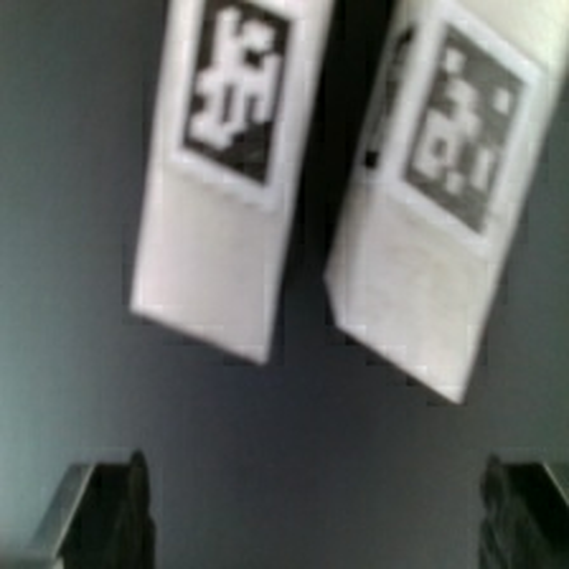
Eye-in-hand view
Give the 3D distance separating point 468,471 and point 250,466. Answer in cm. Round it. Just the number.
7
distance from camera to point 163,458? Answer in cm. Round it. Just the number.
12
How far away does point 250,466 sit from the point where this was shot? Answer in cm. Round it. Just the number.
12
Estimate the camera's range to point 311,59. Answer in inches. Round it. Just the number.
3
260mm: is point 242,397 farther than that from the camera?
nope
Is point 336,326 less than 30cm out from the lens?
yep
